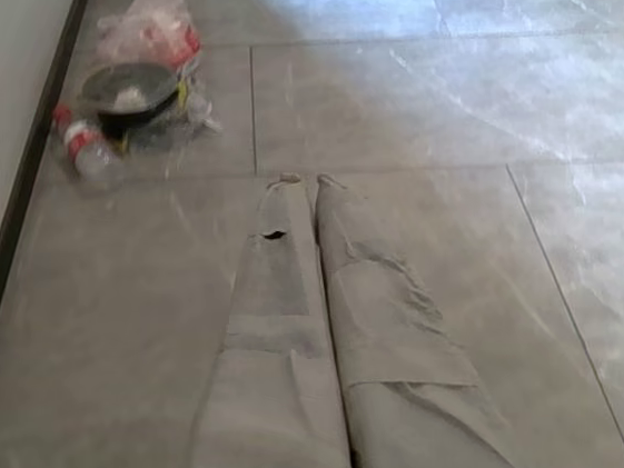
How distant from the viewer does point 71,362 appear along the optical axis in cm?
90.5

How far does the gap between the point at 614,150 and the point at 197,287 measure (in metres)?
0.737

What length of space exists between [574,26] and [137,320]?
1123 millimetres

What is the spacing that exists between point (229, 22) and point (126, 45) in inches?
12.47

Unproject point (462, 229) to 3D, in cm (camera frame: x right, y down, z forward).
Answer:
(22.0, -0.7, 110.2)

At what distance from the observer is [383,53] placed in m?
1.465

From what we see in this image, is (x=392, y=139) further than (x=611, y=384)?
Yes

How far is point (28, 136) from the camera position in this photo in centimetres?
117.4

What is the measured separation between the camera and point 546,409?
34.81 inches

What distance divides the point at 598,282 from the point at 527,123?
376 mm

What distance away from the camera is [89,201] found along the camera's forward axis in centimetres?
112.9

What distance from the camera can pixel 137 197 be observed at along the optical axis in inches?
44.88

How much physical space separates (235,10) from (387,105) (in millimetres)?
478

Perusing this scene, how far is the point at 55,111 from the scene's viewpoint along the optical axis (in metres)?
1.222

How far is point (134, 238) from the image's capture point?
42.23 inches

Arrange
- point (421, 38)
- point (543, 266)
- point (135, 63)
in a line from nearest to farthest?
point (543, 266) → point (135, 63) → point (421, 38)

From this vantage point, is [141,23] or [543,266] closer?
[543,266]

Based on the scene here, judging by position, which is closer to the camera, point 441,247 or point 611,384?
point 611,384

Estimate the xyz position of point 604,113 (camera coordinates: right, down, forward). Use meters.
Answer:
(0.513, -0.213, 1.328)

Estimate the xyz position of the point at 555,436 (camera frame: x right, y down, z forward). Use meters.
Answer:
(0.277, 0.233, 0.857)

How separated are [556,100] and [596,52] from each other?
0.207 m

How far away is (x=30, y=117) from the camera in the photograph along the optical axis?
3.884 feet

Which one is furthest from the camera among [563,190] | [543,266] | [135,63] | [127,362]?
[135,63]
